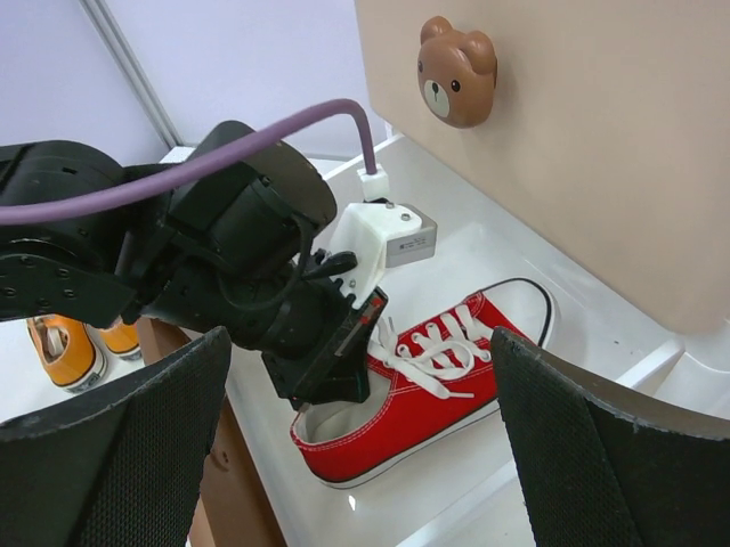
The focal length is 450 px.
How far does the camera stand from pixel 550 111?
0.218 m

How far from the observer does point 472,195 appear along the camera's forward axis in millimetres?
523

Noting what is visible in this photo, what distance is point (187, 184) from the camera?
0.650 feet

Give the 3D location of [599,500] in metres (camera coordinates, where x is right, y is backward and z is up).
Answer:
(0.043, -0.080, -0.041)

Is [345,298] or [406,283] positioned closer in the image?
[345,298]

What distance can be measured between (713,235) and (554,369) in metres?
0.134

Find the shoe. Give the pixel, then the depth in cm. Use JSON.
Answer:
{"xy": [456, 382], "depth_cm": 33.8}

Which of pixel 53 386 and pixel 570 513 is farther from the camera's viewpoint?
pixel 53 386

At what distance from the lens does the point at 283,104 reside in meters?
0.852

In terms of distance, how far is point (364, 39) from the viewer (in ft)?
1.165

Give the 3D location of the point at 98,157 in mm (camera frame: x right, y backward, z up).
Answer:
(-134, -224, 59)

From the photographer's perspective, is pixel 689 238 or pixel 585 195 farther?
pixel 585 195

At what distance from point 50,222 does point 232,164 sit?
8.2 centimetres

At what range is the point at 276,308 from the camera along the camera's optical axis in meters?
0.264

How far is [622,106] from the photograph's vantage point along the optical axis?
18.4 centimetres

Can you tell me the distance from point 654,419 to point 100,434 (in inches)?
3.64

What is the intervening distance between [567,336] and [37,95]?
92.5cm

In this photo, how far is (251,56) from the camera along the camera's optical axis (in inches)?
31.29
